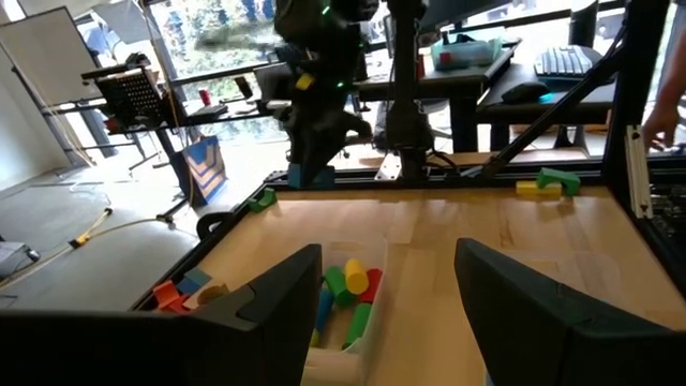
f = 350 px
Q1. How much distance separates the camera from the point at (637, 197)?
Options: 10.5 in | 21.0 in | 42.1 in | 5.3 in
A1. 21.0 in

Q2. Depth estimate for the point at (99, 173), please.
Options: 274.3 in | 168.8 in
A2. 168.8 in

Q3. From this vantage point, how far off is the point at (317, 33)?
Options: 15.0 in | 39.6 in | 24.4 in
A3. 15.0 in

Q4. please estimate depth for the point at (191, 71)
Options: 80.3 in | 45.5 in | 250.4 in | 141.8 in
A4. 141.8 in

